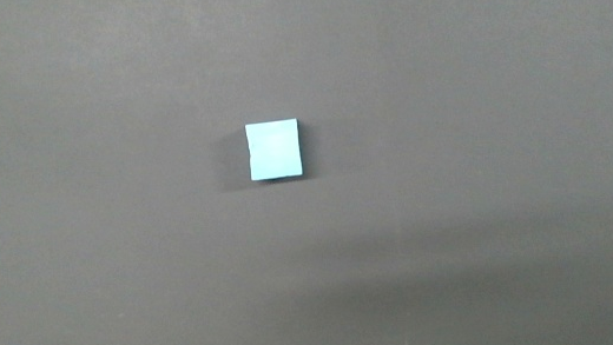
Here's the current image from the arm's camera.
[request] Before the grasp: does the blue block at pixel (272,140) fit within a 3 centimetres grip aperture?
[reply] No
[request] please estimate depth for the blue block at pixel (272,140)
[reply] Close to 509 millimetres.
